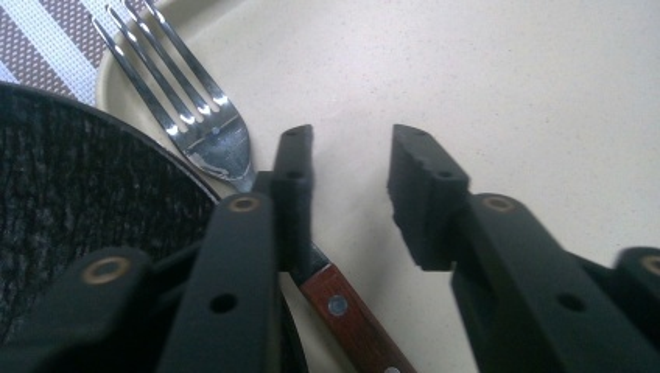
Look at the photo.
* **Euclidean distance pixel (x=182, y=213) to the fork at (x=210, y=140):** 3.2 cm
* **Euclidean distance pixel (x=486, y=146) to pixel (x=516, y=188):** 1.9 cm
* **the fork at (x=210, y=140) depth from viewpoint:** 11.9 cm
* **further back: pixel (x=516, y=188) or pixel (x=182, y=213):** pixel (x=516, y=188)
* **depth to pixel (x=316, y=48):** 13.0 cm
